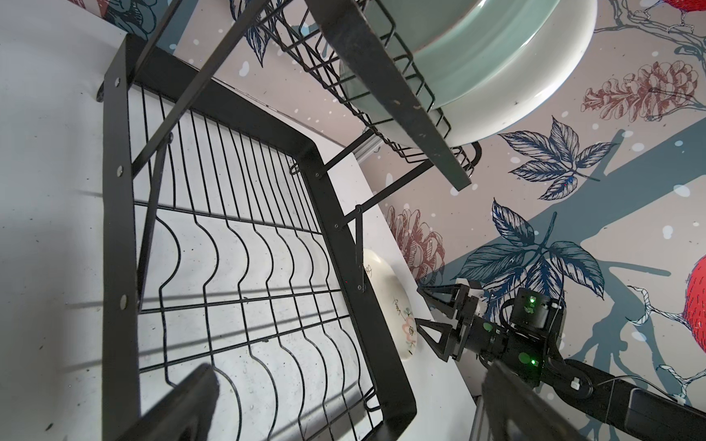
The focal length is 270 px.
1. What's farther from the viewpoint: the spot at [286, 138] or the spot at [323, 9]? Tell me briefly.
the spot at [286, 138]
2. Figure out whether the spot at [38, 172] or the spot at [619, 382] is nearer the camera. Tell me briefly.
The spot at [38, 172] is closest.
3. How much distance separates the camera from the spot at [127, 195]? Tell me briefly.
Looks like 18.6 cm.
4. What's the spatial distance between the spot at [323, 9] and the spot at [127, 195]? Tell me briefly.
Close to 17.2 cm.
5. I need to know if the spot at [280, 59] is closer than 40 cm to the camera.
No.
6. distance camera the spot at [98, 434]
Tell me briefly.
Roughly 16.8 cm.
